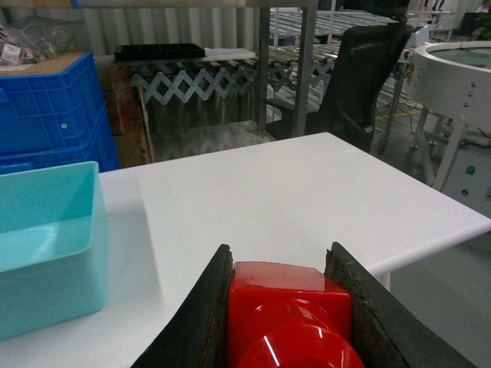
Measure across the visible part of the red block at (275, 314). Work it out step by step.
Actual span ≈ 3.1 cm
Edge pixels: (229, 314), (350, 314)
Span in pixels = 350 - 229 = 121 px
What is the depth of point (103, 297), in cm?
38.0
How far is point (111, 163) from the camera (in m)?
0.97
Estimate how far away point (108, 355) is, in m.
0.33
